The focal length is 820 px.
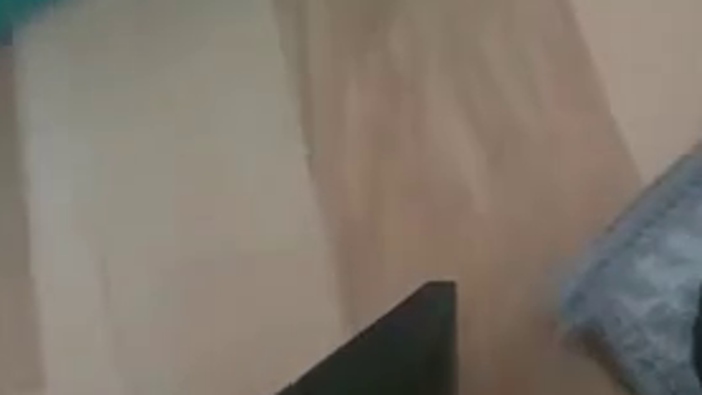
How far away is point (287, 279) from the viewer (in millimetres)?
122

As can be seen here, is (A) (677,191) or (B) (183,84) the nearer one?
(A) (677,191)

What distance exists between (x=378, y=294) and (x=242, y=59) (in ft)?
0.15

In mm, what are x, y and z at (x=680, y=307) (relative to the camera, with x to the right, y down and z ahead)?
(42, 14, 101)

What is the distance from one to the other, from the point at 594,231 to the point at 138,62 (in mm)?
78

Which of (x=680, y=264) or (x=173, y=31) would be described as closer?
(x=680, y=264)

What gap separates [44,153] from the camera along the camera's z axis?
13.8 centimetres

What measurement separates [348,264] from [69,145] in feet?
0.16

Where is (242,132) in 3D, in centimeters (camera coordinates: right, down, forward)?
(-1.6, -1.0, 13.1)

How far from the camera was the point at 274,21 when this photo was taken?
0.14 m

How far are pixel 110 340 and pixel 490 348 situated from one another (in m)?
0.05

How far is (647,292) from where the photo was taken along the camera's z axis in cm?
10.4

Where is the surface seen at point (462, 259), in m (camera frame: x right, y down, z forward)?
(0.016, 0.009, 0.116)

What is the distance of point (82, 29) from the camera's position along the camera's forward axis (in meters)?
0.14

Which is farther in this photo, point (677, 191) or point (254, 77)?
point (254, 77)

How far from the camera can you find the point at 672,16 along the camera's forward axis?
0.12 meters

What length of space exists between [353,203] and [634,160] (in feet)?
0.14

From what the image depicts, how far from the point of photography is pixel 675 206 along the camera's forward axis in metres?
0.10

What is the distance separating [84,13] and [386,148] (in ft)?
0.19

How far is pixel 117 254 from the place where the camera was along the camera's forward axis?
129 millimetres

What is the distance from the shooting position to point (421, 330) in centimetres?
8.8
